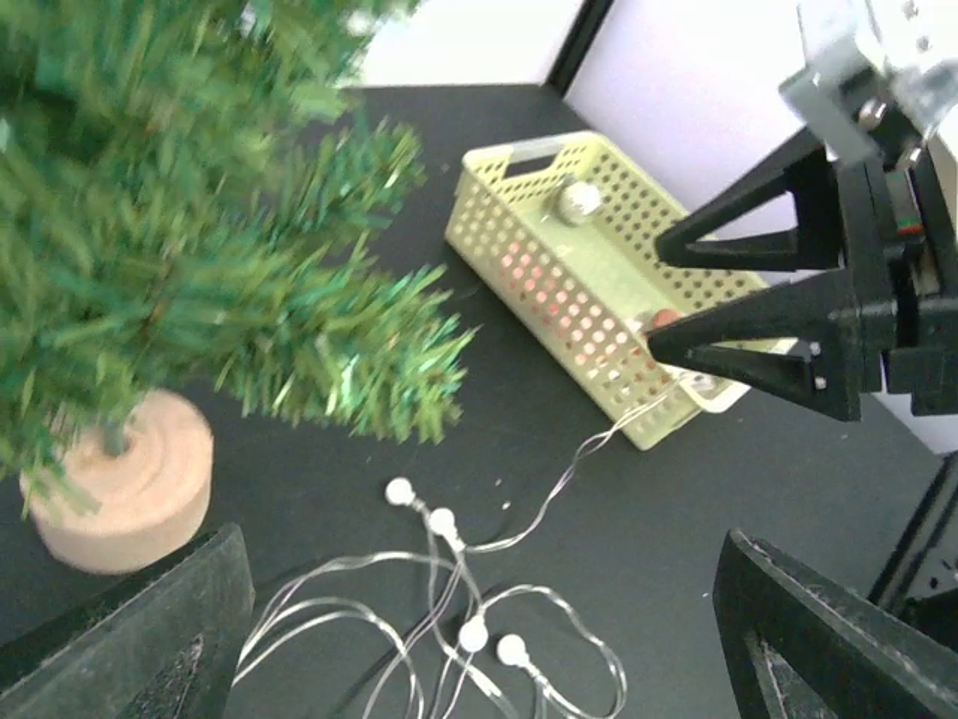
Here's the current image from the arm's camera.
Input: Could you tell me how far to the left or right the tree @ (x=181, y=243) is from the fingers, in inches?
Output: Left 2.6 inches.
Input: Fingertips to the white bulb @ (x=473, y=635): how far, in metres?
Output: About 0.267 metres.
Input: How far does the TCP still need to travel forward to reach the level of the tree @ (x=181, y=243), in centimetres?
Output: About 4.9 centimetres.
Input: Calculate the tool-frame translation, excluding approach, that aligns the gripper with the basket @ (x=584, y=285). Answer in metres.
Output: Right 0.074 metres, then down 0.070 metres.
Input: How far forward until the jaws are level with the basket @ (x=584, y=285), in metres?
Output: About 0.364 metres.
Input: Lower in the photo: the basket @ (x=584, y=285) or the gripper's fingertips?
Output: The gripper's fingertips.
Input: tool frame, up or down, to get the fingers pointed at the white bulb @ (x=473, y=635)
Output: Down.
